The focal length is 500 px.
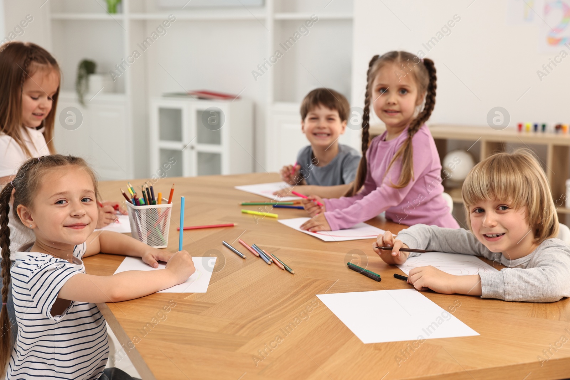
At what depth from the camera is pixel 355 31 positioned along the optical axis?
366cm

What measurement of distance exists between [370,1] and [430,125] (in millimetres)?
1004

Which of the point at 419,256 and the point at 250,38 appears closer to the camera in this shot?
the point at 419,256

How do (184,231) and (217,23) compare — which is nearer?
(184,231)

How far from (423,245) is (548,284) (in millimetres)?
328

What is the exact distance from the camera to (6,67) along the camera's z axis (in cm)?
157

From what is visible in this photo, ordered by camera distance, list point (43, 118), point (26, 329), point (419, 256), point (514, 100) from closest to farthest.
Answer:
point (26, 329), point (419, 256), point (43, 118), point (514, 100)

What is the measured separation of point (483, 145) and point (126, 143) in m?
3.19

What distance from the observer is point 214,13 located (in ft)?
14.5

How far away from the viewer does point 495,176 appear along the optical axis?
104cm

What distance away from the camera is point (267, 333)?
2.67 feet

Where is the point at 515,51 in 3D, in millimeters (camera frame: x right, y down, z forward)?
(1437, -861, 3145)

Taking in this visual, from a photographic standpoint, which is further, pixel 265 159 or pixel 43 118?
pixel 265 159

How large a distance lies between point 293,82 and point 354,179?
2451 millimetres

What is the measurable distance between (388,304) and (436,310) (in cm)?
9

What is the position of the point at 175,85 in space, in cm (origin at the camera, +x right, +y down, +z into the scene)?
(-105, -99, 480)

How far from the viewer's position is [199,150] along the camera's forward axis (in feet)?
14.2

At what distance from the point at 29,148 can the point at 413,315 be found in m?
1.30

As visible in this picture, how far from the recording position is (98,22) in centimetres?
490

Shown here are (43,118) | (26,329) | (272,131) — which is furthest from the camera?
(272,131)

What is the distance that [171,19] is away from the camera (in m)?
4.58

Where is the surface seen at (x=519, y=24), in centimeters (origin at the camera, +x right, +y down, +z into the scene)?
(144, -102, 310)

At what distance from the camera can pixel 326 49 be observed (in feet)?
13.3
